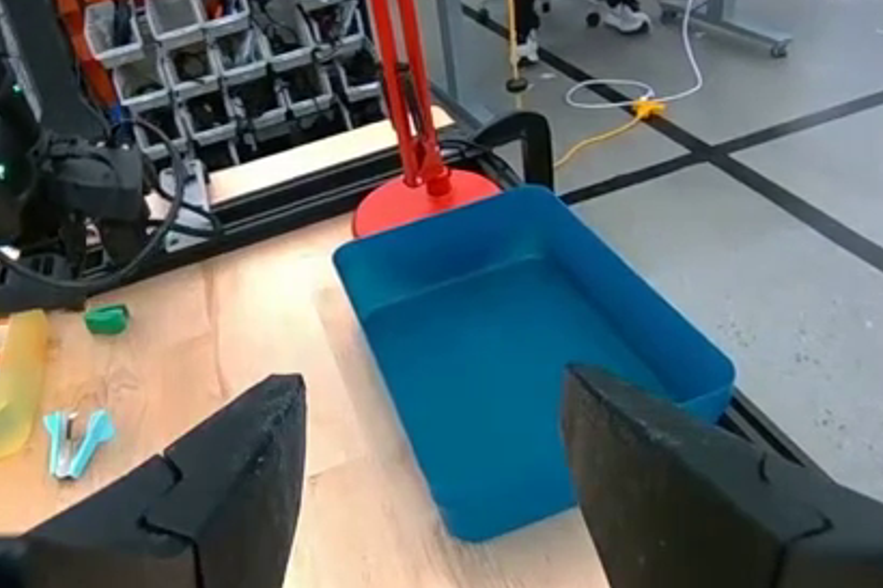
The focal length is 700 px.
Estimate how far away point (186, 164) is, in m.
0.839
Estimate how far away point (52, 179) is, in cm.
49.7
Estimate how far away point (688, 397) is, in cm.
44.4
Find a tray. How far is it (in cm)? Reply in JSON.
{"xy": [498, 298], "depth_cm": 57.9}
